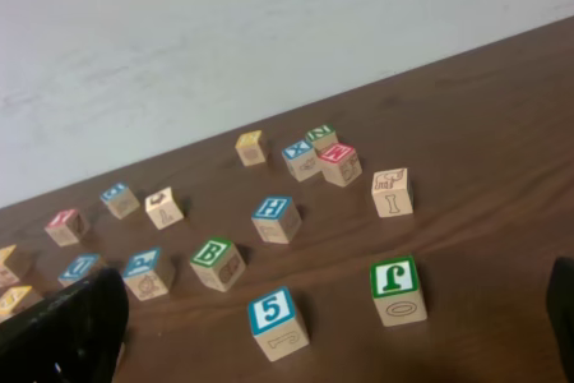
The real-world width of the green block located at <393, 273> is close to 0.030 m.
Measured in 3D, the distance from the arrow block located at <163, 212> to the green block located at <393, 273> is 0.285 m.
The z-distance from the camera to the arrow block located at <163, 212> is 0.450 m.
